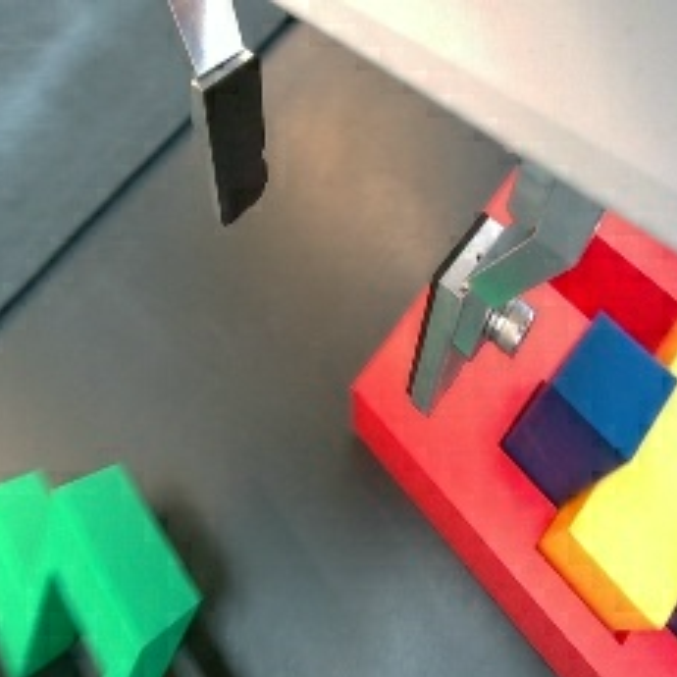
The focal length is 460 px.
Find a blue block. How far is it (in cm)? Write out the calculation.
Pixel: (607, 378)
Opposite edges: (587, 418), (646, 352)
Size in the image = sqrt((646 - 587)^2 + (418 - 352)^2) = 89 px
Physical size ≈ 2.9 cm
Depth = focal length * physical size / size in the image = 460 * 2.9 / 89 = 15.0 cm
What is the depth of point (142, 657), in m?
0.169
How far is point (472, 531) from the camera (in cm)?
20.5
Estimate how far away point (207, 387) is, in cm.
29.1
